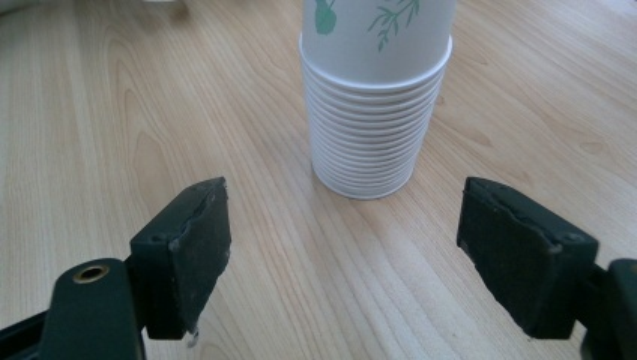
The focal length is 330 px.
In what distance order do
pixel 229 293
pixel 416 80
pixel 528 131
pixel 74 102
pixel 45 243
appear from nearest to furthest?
pixel 416 80 < pixel 229 293 < pixel 45 243 < pixel 528 131 < pixel 74 102

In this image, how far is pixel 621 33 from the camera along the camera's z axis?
0.293 m

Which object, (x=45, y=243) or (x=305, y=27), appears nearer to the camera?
(x=305, y=27)

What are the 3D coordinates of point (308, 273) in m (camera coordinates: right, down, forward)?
(-0.005, 0.055, 0.191)

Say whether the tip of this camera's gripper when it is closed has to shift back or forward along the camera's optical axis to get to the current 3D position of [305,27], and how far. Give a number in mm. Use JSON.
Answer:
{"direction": "forward", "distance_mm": 28}

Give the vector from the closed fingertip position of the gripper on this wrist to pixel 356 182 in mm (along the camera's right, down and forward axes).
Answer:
(15, -5, 89)

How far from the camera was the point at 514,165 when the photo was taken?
224 millimetres

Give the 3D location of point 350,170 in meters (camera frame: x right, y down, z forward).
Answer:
(0.019, -0.006, 0.192)

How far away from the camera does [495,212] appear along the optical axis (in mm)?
79

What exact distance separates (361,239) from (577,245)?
14.3 centimetres

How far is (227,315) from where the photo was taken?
181 mm

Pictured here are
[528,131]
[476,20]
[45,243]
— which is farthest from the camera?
[476,20]

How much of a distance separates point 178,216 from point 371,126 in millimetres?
108

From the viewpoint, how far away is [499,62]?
0.282 meters

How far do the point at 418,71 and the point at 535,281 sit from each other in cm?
9.6

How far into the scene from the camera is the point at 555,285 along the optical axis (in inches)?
2.53

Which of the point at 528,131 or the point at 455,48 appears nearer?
the point at 528,131

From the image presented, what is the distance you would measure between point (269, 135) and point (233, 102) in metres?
0.051

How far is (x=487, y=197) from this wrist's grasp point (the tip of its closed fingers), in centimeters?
4.5

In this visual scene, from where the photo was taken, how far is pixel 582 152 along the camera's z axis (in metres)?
0.227

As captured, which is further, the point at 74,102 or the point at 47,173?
the point at 74,102

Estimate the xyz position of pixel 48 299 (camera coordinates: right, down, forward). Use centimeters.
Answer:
(-15.9, 7.1, 19.2)

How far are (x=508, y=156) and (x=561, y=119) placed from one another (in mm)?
59

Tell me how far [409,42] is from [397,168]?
0.085 metres

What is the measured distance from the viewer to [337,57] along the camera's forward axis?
0.438 ft

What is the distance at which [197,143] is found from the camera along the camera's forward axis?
25.1cm

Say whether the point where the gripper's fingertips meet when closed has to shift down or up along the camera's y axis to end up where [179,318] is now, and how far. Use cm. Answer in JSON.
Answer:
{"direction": "down", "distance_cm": 2.3}
